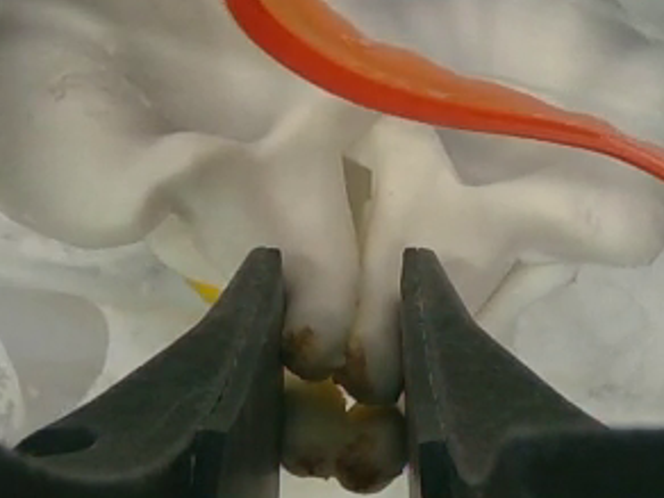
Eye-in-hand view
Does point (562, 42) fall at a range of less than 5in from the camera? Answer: nope
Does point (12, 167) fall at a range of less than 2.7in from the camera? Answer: nope
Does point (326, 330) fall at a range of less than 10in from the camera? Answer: yep
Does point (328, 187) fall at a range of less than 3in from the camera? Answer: nope
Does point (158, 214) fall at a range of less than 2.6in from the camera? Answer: nope
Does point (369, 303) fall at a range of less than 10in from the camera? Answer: yep
